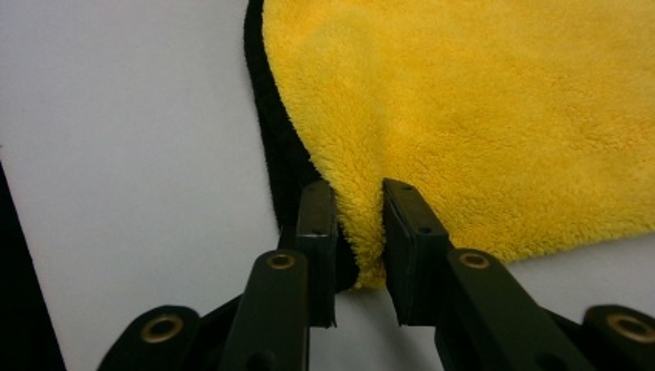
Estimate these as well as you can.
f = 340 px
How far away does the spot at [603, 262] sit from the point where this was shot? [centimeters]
approx. 11.1 centimeters
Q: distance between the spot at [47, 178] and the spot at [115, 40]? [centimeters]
approx. 7.3 centimeters
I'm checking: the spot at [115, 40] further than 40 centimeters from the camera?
no
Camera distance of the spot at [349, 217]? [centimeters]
approx. 9.0 centimeters
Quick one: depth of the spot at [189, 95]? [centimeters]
approx. 14.3 centimeters
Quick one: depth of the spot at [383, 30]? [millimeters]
approx. 145 millimeters
